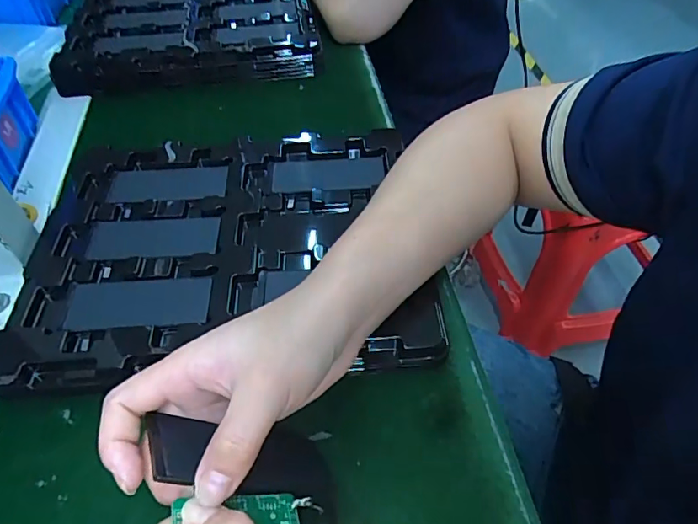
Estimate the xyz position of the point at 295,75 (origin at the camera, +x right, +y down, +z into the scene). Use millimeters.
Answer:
(-57, -197, 518)

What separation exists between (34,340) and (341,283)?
0.655 ft

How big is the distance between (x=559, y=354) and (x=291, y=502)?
1003 millimetres

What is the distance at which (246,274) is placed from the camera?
332 mm

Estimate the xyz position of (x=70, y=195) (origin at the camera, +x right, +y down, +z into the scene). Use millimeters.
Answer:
(-219, -52, 385)

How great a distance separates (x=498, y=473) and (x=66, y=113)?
1.662 ft

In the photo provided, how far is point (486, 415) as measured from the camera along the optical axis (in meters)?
0.289

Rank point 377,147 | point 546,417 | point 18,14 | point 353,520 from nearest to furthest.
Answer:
1. point 353,520
2. point 377,147
3. point 546,417
4. point 18,14

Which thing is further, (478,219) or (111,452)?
(478,219)

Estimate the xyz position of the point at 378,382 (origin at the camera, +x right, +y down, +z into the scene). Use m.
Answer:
(0.018, 0.074, 0.302)

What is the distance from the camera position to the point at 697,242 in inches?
9.45

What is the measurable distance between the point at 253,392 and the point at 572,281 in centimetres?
88.0

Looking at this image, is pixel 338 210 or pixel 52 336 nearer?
pixel 52 336

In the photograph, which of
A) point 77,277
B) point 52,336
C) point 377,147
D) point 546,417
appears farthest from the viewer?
point 546,417

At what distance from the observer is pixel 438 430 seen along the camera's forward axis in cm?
28.5

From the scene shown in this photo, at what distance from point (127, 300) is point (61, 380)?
6.1 cm

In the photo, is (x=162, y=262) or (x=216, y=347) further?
(x=162, y=262)

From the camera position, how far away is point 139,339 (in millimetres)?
306

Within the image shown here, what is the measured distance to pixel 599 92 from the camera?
0.287m

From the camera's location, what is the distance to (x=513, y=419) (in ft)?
1.660

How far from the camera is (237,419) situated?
0.644ft

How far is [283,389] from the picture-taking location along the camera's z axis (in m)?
0.207

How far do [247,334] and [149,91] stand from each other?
383 millimetres
